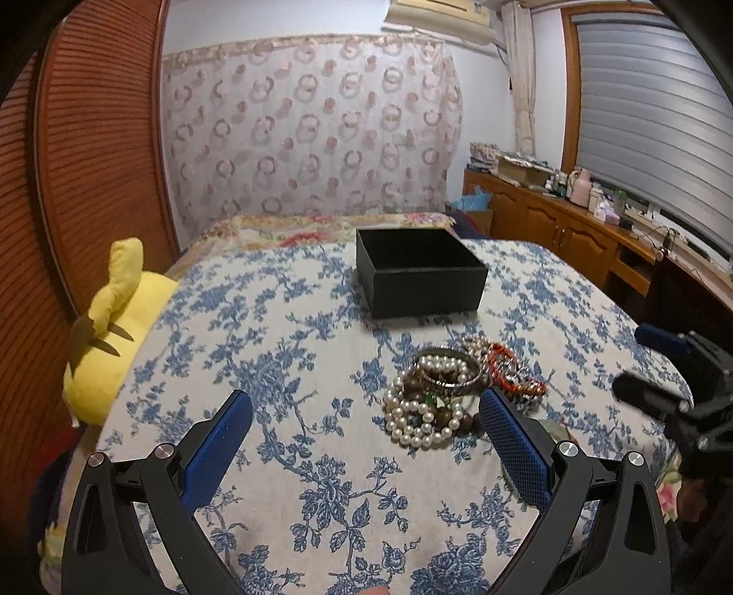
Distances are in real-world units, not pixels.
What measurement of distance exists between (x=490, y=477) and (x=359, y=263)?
11.08 inches

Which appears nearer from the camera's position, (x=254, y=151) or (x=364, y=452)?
(x=364, y=452)

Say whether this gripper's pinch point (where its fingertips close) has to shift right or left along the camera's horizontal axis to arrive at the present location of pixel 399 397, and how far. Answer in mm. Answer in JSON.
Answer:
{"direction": "right", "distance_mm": 25}

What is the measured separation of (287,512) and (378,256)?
0.327m

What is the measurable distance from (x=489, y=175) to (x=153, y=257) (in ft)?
7.228

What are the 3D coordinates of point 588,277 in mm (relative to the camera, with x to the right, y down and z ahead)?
(1162, -177, 1134)

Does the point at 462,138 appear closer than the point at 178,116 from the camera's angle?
No

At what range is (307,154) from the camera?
5.982 feet

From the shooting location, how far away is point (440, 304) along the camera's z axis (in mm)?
300

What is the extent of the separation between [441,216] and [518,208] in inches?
23.59

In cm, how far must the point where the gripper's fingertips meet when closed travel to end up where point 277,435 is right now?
10.1

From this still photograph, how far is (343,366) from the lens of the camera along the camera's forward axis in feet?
0.801

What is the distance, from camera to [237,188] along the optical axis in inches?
72.31

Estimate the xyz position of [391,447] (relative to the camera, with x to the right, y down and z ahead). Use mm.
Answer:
(18, 95, 181)

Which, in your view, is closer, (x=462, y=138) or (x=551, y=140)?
(x=551, y=140)

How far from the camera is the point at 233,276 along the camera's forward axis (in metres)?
0.375

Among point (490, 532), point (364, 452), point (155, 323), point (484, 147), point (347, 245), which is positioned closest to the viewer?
point (490, 532)

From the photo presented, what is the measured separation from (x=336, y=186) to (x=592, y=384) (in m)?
2.130

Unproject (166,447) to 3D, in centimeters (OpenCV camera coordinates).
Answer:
(-5.9, 4.0, 6.1)

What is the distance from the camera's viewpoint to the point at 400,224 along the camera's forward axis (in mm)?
1398

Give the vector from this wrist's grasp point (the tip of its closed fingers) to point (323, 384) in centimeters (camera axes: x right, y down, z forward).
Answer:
(-3.5, 2.6, 9.7)

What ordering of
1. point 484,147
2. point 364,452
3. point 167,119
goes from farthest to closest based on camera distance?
point 484,147
point 167,119
point 364,452

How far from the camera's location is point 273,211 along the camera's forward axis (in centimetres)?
201.5

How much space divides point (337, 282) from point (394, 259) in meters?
0.090

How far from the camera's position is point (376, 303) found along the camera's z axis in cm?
28.5

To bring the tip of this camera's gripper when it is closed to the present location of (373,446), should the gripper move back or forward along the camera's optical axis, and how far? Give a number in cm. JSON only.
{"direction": "forward", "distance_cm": 5.1}

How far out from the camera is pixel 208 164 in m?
1.664
